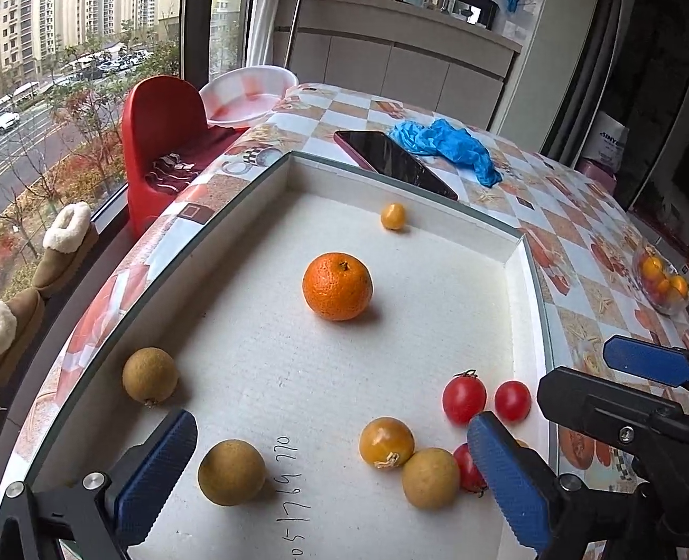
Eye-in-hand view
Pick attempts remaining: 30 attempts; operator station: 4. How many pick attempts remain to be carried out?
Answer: There are 30 attempts remaining.
depth of the blue glove @ (449, 142)
Answer: 399 millimetres
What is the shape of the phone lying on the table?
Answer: Rectangular with rounded corners
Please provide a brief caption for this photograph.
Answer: Robot gripper above assorted fruit
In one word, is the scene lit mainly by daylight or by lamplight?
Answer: Daylight
what is distance of the dark phone @ (393, 160) to the camera
Answer: 346 millimetres
